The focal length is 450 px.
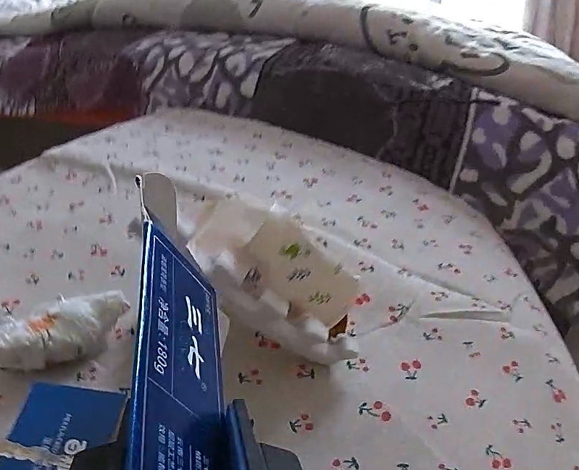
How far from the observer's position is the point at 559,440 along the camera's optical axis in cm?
21.6

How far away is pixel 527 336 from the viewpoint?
287 millimetres

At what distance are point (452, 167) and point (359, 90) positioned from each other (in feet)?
0.465

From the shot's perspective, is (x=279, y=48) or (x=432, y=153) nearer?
(x=432, y=153)

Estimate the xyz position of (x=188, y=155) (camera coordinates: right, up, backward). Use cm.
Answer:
(-10.2, 8.5, -45.7)

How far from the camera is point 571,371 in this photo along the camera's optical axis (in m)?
0.267

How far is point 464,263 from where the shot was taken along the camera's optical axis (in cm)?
35.1

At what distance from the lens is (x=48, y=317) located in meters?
0.231

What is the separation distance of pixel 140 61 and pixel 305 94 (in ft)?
0.949

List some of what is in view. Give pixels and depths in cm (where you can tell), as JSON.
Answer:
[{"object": "tall blue carton", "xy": [175, 353]}, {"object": "flat blue packet", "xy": [51, 440], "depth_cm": 17.3}, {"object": "crumpled white wrapper", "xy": [51, 328], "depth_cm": 22.5}, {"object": "torn white paper pack", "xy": [283, 281]}]

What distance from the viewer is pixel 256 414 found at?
22.2 centimetres

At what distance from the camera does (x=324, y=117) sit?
0.537m

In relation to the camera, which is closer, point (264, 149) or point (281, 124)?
point (264, 149)

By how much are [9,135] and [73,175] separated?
745mm

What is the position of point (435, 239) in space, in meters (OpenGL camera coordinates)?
(0.127, 0.000, -0.375)

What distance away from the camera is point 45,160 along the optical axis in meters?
0.452

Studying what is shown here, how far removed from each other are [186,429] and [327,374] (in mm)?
163

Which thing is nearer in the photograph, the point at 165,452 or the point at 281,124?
the point at 165,452
